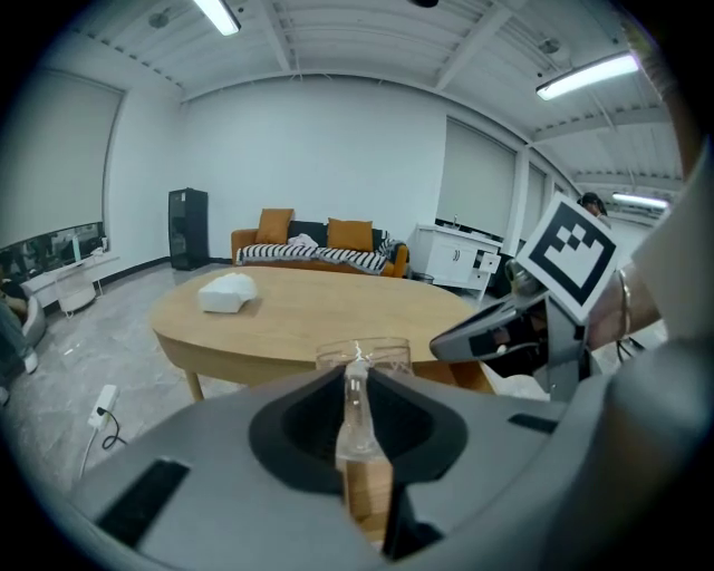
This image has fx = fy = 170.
Does the white packet @ (x=228, y=291) lie beyond 0.6 m of the camera? (yes/no) Answer: No
Depth of the point at (x=229, y=172) from the viewer? Report lengths in m. Answer: The camera is 1.63 m from the point at (x=229, y=172).
Estimate the distance that separates the point at (x=380, y=135) and the white packet @ (x=228, y=291). Report lengths in m. Answer: Somewhere around 2.36 m.
Need depth of the point at (x=252, y=369) from the camera. Report lengths in m. Answer: The depth is 0.28 m.
